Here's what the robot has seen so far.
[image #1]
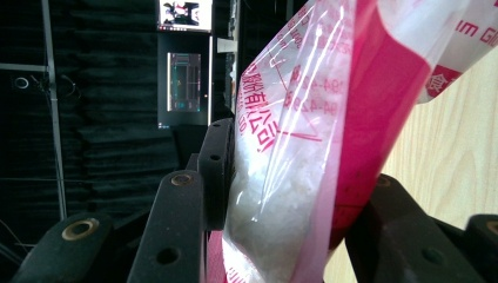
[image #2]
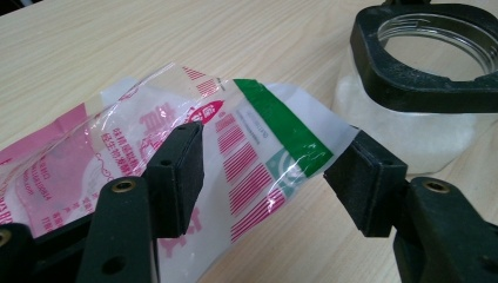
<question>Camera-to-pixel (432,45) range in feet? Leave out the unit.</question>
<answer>0.5</answer>
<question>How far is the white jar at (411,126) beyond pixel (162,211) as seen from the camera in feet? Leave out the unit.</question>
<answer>0.2</answer>
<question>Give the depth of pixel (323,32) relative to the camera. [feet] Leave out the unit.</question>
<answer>0.9</answer>
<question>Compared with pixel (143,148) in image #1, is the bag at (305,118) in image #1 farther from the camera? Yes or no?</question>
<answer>no</answer>
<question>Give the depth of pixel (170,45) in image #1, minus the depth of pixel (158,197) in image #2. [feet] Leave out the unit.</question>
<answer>5.1</answer>
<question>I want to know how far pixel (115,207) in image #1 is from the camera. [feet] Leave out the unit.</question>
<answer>6.6</answer>
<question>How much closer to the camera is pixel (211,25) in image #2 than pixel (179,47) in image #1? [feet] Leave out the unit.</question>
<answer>4.3</answer>
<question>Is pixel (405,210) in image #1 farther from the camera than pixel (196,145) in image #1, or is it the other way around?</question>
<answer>pixel (196,145) in image #1</answer>
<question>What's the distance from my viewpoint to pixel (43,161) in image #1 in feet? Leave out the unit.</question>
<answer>6.3</answer>
